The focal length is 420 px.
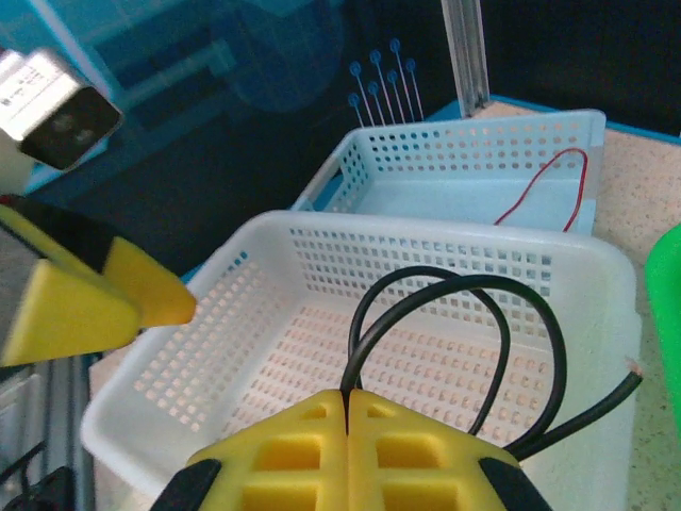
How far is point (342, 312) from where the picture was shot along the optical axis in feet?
1.45

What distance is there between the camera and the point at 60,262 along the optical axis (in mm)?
136

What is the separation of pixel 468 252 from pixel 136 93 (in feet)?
1.38

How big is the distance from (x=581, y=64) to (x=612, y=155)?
143 mm

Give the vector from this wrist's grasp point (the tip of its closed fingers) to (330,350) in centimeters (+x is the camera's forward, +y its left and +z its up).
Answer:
(32.0, 1.3, -5.5)

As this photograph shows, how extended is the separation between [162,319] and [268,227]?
0.21 m

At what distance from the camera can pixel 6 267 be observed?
0.12 meters

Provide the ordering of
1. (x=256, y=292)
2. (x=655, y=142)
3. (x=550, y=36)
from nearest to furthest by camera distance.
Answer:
(x=256, y=292) → (x=655, y=142) → (x=550, y=36)

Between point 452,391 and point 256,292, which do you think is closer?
point 452,391

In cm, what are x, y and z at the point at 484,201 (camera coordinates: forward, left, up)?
(49.4, -16.9, 6.9)

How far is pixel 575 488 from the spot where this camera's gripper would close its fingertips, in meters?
0.17

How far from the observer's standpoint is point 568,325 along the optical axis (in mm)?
305

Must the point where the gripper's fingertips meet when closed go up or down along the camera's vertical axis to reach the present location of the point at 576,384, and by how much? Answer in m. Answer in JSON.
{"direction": "down", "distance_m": 0.043}

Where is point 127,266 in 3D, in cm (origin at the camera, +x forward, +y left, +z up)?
(23.4, 12.1, -0.4)

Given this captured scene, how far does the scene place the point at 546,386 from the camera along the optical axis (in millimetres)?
318

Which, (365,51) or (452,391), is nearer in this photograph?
(452,391)

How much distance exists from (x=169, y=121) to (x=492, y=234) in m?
0.41

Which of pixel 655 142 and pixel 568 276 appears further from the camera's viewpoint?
pixel 655 142

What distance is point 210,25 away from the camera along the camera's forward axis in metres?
0.49

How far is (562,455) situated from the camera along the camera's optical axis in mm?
240

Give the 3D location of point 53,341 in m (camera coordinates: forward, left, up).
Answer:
(0.131, 0.092, -0.026)

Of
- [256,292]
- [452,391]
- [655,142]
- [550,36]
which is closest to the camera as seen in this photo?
[452,391]

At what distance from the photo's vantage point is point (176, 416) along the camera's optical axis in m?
0.37

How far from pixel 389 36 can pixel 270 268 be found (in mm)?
397

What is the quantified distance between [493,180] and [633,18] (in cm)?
22.3

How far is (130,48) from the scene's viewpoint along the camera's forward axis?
46.3 cm

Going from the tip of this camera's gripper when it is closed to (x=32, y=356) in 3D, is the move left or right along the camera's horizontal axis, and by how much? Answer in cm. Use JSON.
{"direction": "left", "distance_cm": 9.7}
